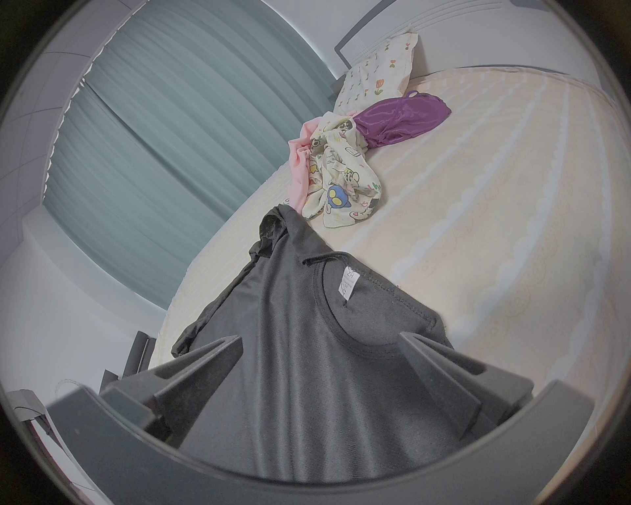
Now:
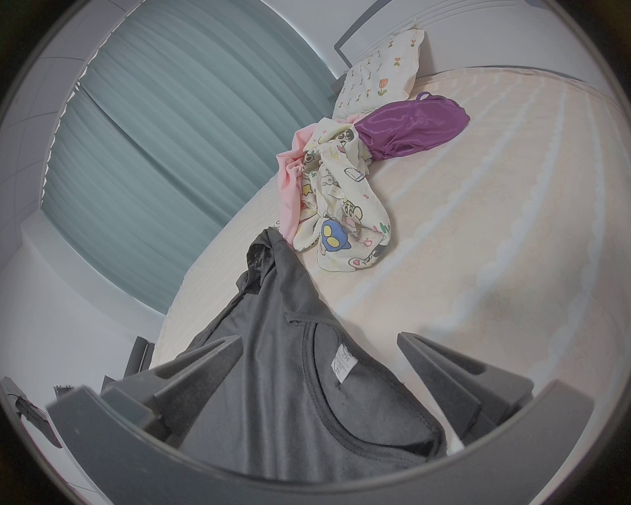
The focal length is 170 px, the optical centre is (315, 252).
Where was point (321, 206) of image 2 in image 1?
[326, 179]
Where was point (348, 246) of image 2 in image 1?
[349, 204]
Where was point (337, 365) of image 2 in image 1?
[343, 286]
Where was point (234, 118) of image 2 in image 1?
[238, 116]
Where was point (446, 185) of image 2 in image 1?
[426, 160]
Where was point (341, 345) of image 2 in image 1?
[346, 267]
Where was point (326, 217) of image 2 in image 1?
[331, 184]
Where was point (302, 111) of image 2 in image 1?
[303, 110]
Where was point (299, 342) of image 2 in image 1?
[311, 278]
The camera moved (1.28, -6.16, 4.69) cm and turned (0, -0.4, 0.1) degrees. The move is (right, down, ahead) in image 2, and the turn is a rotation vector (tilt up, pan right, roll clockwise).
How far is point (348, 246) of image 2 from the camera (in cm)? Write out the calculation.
Match in image 1: (349, 204)
Lens distortion: small
Corrected for the turn = (349, 204) rotated by (0, 0.4, -0.1) degrees = (350, 204)
Parallax in y = 204 - 246 = -42 px
Pixels from centre = 204 - 252 = -48 px
Depth = (focal length * move down - pixels from centre * move ahead) / parallax = (170 * (-6.16) - (-48) * 4.69) / (-42) = (-1047.2 - (-225.12)) / (-42) = -822.08 / (-42) = 19.6 cm
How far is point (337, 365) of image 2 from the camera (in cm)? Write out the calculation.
Match in image 1: (343, 286)
Lens distortion: too large to triangulate
Depth by eye ~ 13.2 cm
